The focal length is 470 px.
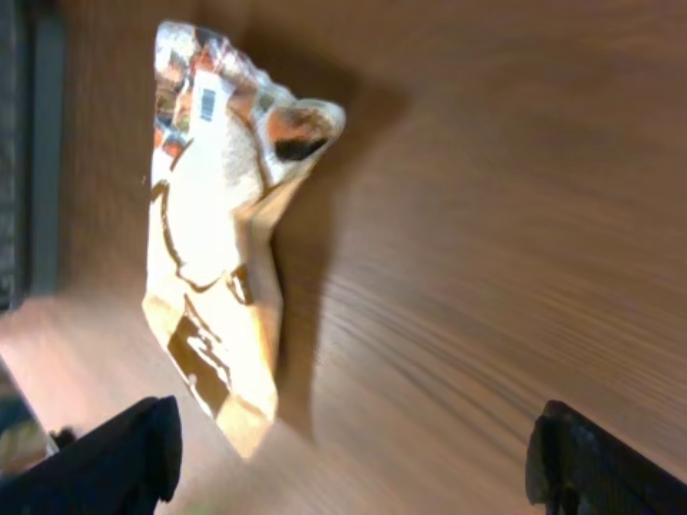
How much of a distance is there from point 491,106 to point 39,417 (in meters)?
0.715

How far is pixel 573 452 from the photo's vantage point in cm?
7.7

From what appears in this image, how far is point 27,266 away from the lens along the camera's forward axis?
513 millimetres

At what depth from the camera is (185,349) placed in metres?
0.332

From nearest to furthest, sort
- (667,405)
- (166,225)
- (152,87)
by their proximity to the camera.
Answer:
(667,405), (166,225), (152,87)

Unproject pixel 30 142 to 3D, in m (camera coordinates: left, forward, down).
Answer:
(0.325, 0.481, -0.120)

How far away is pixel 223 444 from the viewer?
0.343m

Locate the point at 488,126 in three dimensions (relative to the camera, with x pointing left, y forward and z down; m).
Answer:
(-0.060, 0.192, -0.054)

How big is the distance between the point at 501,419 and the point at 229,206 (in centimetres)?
17.2

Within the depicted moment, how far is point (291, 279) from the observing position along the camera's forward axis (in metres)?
0.280

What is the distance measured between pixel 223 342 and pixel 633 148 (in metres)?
0.240

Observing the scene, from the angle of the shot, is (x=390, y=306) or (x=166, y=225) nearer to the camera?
(x=390, y=306)

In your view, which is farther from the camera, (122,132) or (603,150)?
(122,132)

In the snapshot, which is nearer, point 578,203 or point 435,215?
point 578,203

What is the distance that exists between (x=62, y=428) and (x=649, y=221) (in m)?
0.660

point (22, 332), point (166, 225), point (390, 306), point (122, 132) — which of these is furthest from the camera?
point (22, 332)

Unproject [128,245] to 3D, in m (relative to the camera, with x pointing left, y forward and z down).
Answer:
(0.192, 0.415, -0.011)

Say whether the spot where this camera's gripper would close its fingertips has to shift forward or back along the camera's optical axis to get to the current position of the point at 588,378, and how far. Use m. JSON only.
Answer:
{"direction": "forward", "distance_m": 0.080}

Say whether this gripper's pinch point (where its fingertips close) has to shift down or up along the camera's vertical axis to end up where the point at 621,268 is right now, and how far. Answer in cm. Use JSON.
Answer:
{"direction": "up", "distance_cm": 3.1}

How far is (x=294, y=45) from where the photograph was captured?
10.29 inches

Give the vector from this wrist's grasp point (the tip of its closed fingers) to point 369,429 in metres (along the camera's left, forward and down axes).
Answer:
(-0.014, 0.153, 0.058)

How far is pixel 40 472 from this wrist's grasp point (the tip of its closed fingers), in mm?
53

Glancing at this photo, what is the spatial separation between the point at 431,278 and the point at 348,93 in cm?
10.4

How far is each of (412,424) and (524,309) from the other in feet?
0.276

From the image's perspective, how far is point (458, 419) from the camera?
21.3 cm

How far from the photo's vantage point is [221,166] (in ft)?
0.867

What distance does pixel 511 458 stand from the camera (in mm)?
197
